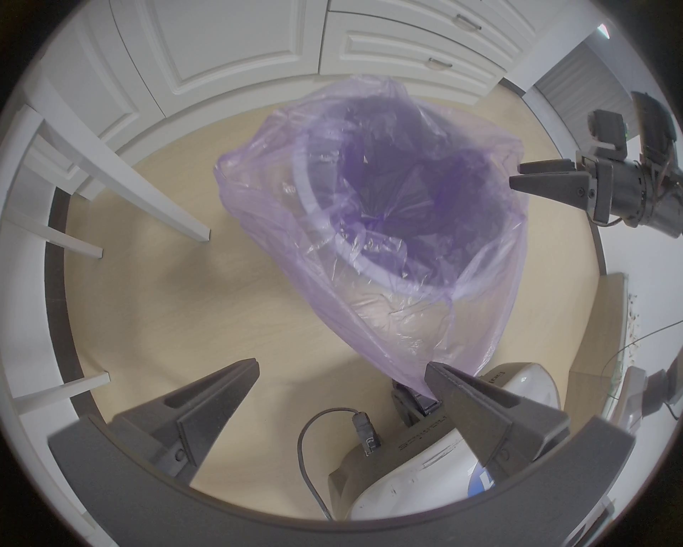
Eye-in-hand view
**Question:** So which is further, the surface at (438, 161) or the surface at (179, 358)?
**Answer:** The surface at (179, 358)

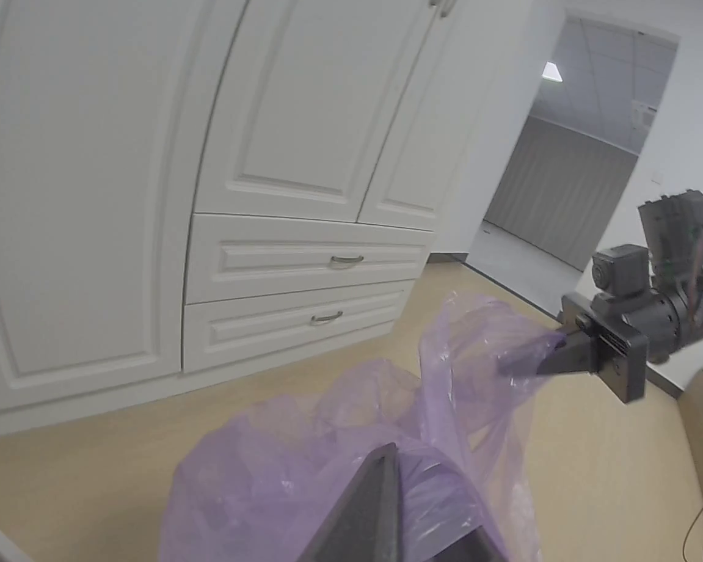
**Question:** So which is further, the surface at (636, 304) or the surface at (341, 212)?
**Answer:** The surface at (341, 212)

